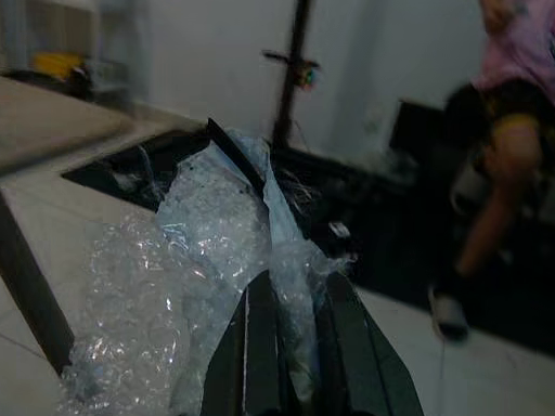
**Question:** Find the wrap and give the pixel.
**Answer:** (195, 277)

